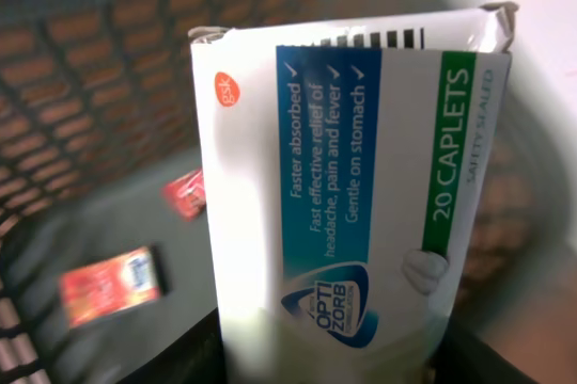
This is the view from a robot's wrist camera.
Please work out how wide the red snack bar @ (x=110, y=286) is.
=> around 1.8 inches
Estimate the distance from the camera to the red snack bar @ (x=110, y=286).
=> around 12.2 inches
